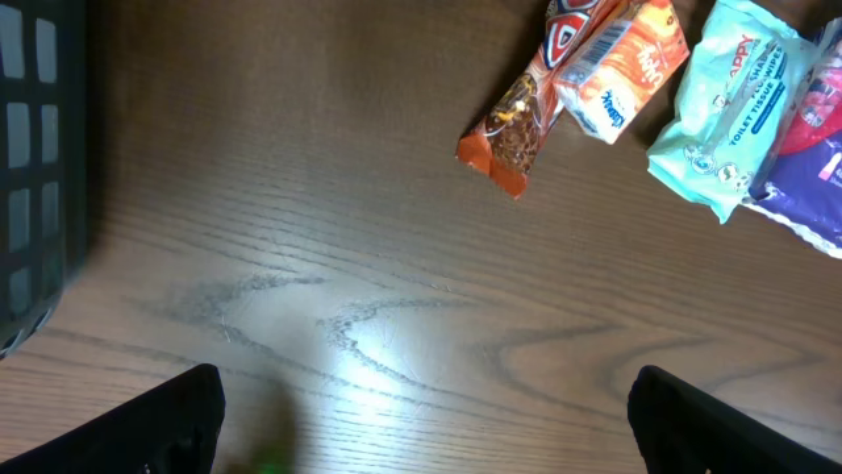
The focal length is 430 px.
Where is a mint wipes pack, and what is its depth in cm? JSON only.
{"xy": [753, 58], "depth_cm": 24.9}
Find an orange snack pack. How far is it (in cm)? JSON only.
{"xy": [624, 63], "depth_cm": 23.6}
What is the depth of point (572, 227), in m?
0.30
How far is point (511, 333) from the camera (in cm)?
31.6
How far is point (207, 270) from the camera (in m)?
0.27
